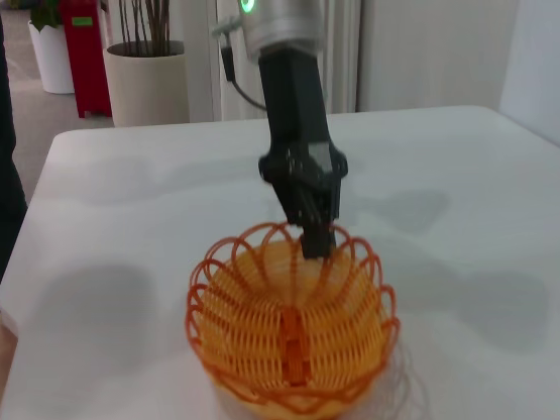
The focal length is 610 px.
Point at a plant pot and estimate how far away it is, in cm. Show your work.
Pixel: (49, 42)
Endpoints: (46, 27), (57, 93)
Span in the image = √((57 − 46)² + (93 − 27)²) = 67 px
True span ≈ 30.2 cm
Distance from the camera = focal length × true span ÷ span in the image = 610 × 30.2 ÷ 67 = 275.0 cm
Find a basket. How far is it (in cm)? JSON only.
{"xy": [292, 333], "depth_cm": 37.9}
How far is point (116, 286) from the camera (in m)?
0.448
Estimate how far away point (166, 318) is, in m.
0.412
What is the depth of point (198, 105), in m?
2.039
